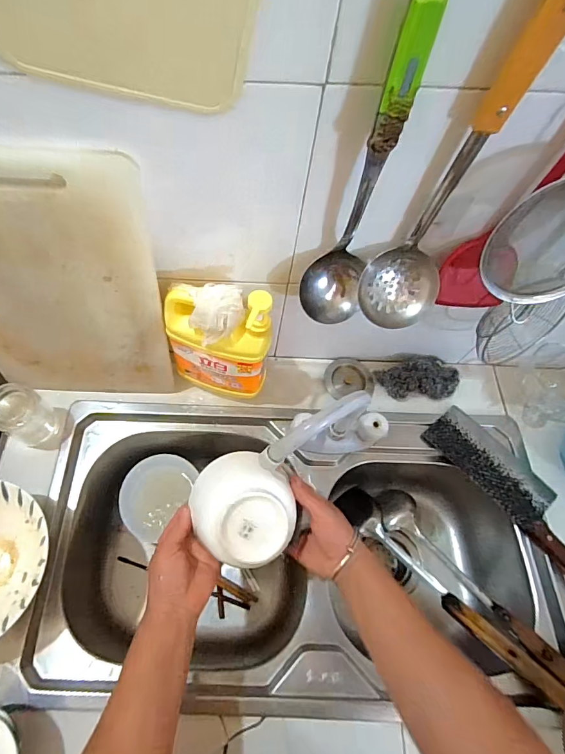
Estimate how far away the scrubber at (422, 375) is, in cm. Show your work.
Endpoints: (374, 378), (459, 378)
Real size ~ 14.7 cm
Size in pixels = 459 - 374 = 85 px
Focal length ~ 390 px
Depth = focal length * real size / size in pixels = 390 * 14.7 / 85 = 67.4 cm
